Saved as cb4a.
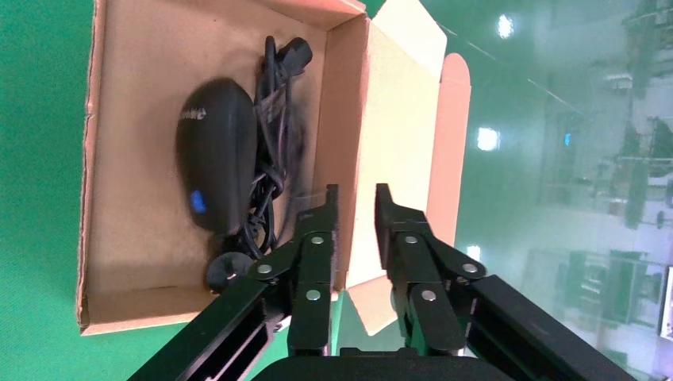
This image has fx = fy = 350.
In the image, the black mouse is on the left.
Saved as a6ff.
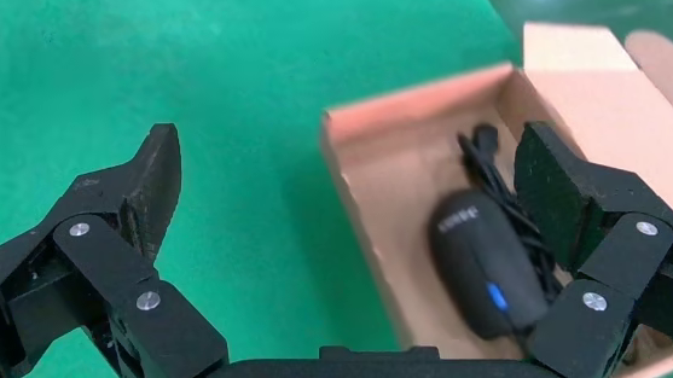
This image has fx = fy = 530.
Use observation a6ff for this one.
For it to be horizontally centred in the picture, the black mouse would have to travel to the left.
